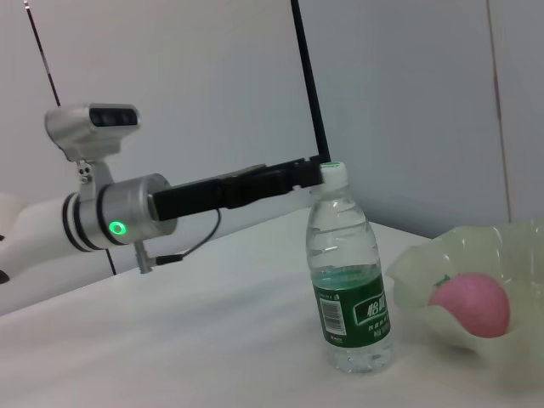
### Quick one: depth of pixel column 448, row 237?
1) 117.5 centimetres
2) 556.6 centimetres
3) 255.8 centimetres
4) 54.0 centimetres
4)

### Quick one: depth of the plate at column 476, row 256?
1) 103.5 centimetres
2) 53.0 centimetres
2)

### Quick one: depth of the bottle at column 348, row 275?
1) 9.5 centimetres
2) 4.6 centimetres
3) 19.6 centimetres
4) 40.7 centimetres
4)

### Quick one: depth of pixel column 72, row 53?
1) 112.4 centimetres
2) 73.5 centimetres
2)

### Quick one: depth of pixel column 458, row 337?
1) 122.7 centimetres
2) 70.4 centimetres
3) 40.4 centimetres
3)

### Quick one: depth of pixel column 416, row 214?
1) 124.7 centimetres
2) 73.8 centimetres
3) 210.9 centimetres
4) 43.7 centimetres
2)

